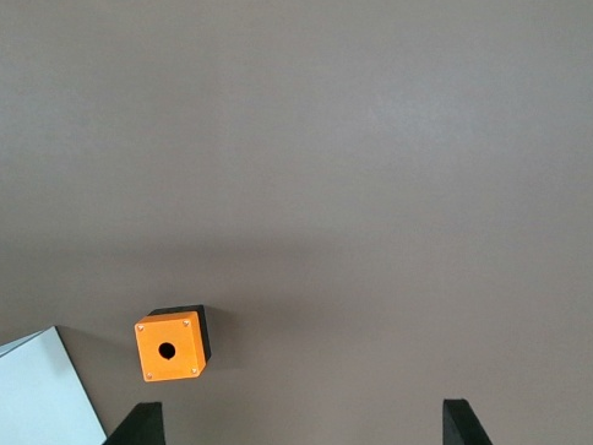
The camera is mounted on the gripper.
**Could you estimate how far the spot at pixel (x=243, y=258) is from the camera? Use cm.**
~64.8 cm

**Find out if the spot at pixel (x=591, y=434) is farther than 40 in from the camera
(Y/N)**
N

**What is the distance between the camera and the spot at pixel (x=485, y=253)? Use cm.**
~61.7 cm

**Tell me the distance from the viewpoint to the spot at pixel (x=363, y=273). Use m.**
~0.636 m

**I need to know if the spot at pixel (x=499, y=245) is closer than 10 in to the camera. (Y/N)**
N

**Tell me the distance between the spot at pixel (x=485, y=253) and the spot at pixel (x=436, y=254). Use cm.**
~6.6 cm

